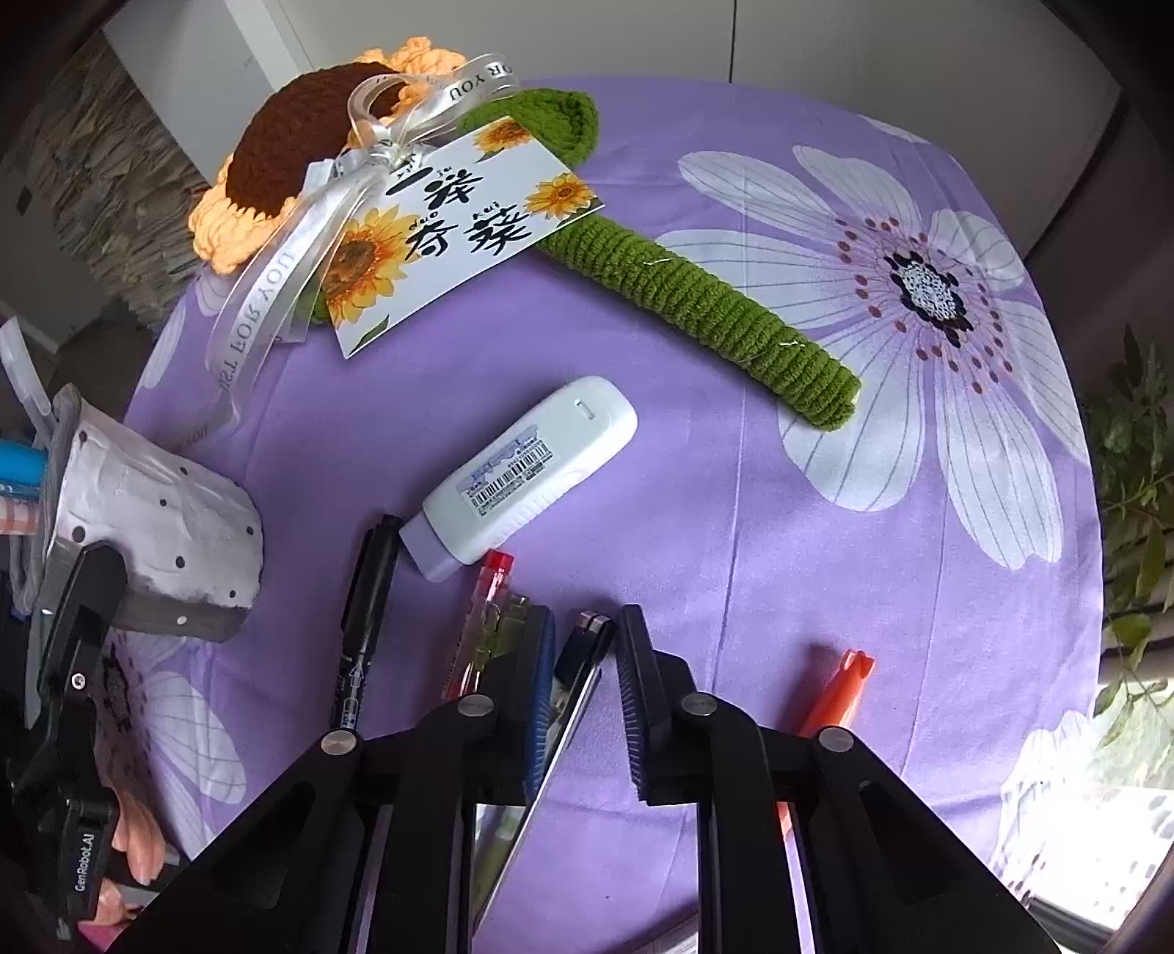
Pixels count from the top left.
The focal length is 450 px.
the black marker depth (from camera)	12.6 centimeters
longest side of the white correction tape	7.9 centimeters
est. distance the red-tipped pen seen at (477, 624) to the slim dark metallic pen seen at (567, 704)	3.4 centimeters
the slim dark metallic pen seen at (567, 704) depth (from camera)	11.4 centimeters
